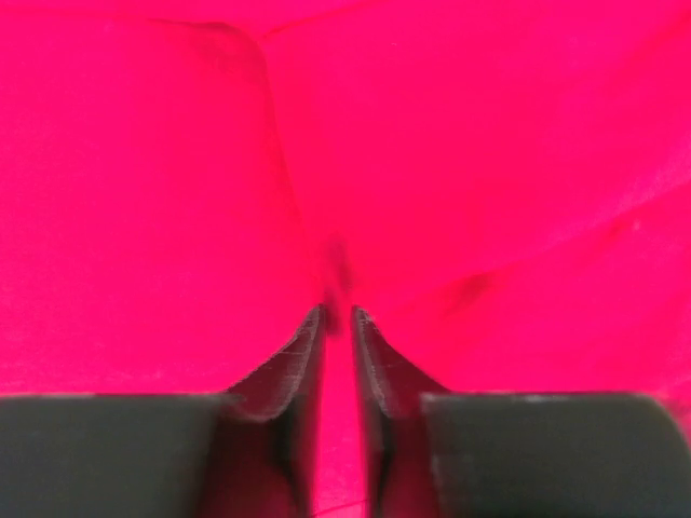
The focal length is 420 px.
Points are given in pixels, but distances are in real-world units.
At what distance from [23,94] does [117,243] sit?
0.065 m

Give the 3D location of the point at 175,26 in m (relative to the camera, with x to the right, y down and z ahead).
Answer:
(-0.065, -0.091, 0.162)

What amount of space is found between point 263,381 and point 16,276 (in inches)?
5.84

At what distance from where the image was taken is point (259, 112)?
16.9 centimetres

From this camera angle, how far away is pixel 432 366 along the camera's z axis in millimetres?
191

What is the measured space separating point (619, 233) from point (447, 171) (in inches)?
3.41

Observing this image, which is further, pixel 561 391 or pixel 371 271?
pixel 561 391

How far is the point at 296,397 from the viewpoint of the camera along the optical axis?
0.074 meters

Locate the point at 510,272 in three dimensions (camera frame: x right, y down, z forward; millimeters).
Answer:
(74, 6, 187)

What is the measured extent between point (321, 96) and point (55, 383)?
6.52 inches

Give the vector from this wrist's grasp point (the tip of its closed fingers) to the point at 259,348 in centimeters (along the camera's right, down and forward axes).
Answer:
(-3.5, 1.8, 3.6)

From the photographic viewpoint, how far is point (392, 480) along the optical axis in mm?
58

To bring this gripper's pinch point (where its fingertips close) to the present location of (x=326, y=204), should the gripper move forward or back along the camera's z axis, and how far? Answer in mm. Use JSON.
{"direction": "forward", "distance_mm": 26}

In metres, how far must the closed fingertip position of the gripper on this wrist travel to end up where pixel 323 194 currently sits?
0.054

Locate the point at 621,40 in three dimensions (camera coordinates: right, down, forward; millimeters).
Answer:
(115, -91, 173)

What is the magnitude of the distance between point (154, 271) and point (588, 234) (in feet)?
0.625

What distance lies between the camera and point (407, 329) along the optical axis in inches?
7.34

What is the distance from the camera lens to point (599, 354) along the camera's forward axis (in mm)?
197

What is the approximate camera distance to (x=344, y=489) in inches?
7.69

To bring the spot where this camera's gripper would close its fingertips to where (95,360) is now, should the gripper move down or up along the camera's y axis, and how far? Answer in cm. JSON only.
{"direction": "down", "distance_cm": 2.3}

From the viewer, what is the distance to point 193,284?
179 millimetres

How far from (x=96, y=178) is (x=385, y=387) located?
150mm

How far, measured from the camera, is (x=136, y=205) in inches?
6.76
